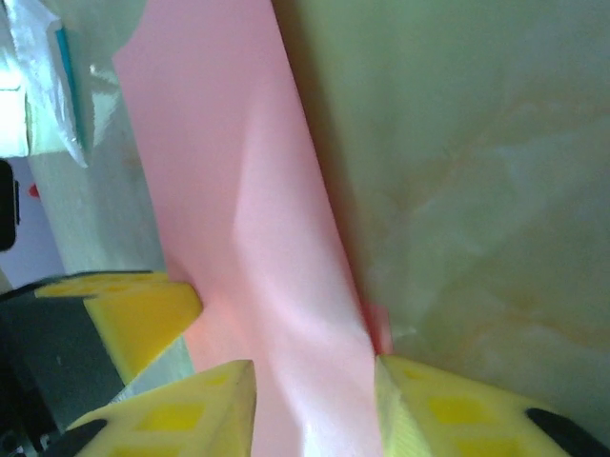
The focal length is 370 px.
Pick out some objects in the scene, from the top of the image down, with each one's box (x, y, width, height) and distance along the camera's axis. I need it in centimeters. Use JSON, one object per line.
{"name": "clear plastic bag", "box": [5, 0, 82, 167], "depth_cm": 25.0}
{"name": "black plastic object", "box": [0, 160, 19, 91], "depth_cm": 17.0}

